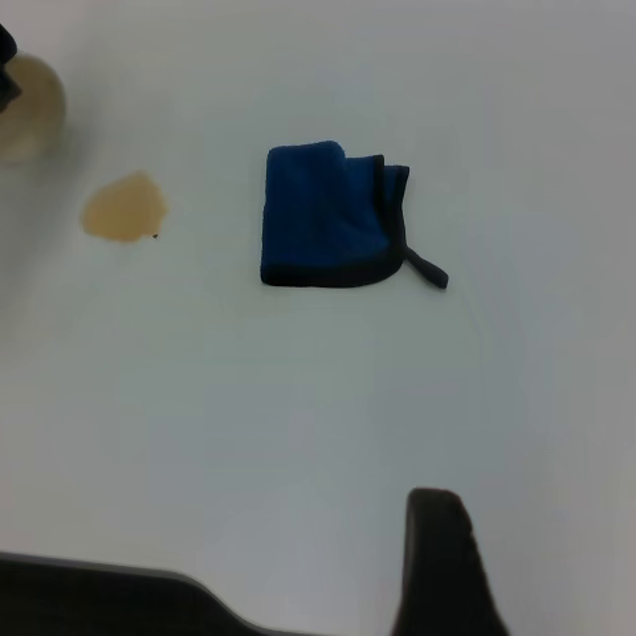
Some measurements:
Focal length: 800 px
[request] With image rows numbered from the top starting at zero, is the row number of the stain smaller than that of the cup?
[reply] No
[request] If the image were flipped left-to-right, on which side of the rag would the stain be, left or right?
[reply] Right
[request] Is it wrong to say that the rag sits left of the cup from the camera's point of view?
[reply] Yes
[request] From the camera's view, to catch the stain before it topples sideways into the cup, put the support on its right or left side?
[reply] Left
